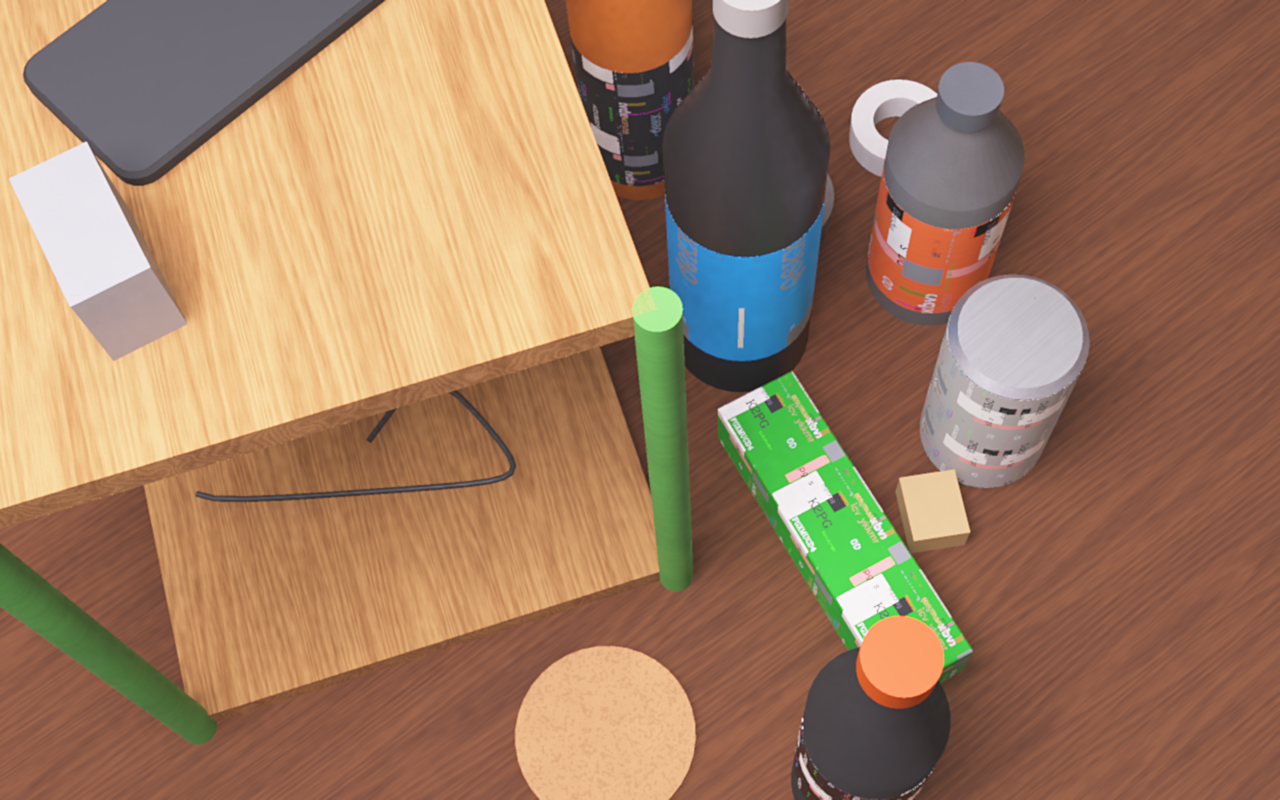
If I'm looking through this camera, how far away is the bottle @ (943, 197)? Answer: around 77.0cm
Depth of the box @ (830, 518) from the viewer? Answer: around 79.9cm
How far does the surface at (896, 598) lie from the point of view of this shot? Answer: around 78.0cm
Can you tell how far the coaster @ (605, 728) is from the camera? Answer: around 79.5cm
